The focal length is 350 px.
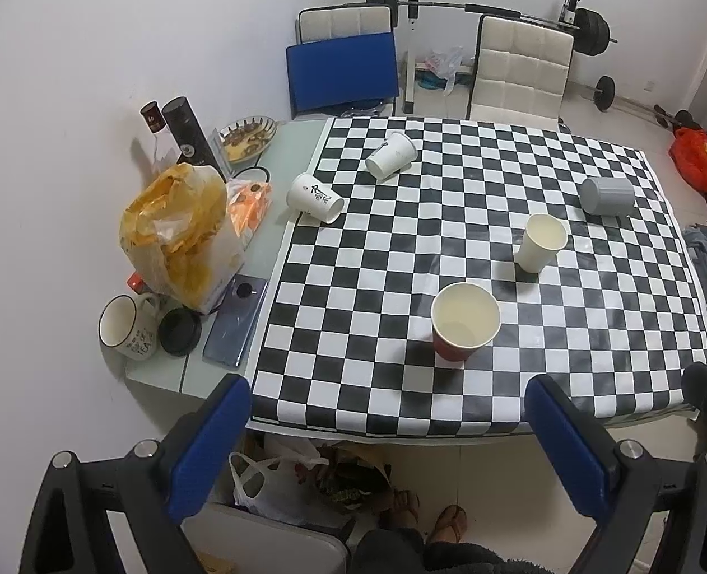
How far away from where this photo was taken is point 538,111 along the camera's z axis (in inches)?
47.75

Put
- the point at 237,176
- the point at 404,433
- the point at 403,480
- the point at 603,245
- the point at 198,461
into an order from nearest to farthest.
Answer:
1. the point at 198,461
2. the point at 404,433
3. the point at 603,245
4. the point at 237,176
5. the point at 403,480

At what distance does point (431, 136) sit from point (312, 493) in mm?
1108

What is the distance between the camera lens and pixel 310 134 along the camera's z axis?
0.805 metres

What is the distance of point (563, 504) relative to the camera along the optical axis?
2.924 ft

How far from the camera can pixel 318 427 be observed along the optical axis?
1.616 feet

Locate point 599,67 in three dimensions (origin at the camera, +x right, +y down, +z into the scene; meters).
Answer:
(1.880, -1.722, 1.747)

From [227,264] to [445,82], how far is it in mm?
2243

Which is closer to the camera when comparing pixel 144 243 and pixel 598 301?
pixel 144 243

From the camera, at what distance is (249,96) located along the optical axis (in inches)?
37.83

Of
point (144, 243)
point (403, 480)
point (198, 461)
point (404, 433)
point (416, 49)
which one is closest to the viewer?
point (198, 461)

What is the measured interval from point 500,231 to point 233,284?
506 millimetres

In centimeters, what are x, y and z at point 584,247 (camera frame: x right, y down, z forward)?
(45.1, -7.6, 56.3)

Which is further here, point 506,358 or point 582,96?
point 582,96

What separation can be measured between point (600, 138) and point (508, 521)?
2348 mm

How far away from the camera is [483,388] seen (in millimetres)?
473

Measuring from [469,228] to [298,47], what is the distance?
112.6cm

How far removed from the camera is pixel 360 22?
3.772ft

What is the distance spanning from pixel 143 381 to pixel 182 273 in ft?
0.793

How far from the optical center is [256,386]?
1.688 feet

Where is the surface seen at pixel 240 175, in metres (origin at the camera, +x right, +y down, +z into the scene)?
(-0.274, -0.264, 0.762)

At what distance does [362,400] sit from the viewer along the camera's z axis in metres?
0.489

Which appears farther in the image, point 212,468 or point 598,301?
point 598,301
